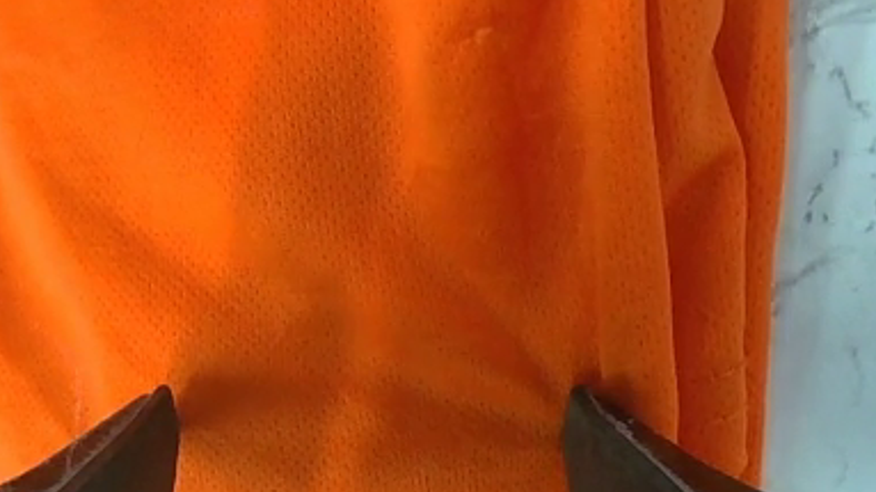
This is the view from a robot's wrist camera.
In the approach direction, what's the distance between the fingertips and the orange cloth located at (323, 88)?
Counting only the direction the gripper points, the orange cloth located at (323, 88) is ahead of the jaw tips by 1.4 inches.
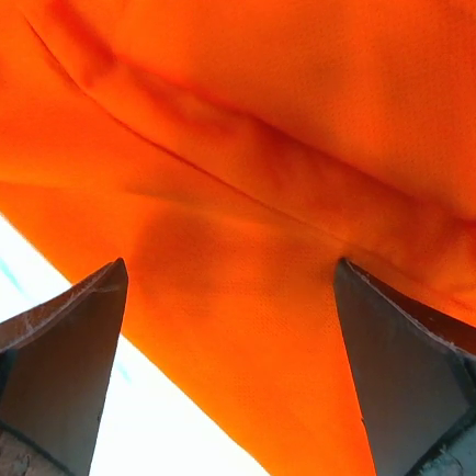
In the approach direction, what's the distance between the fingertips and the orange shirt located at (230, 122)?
Counting only the direction the gripper points, the orange shirt located at (230, 122) is ahead of the jaw tips by 1.3 inches.
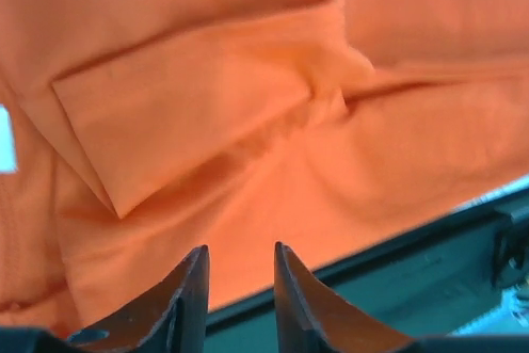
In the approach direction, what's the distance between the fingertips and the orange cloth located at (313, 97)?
Counting only the direction the gripper points, the orange cloth located at (313, 97) is ahead of the jaw tips by 4.7 inches.
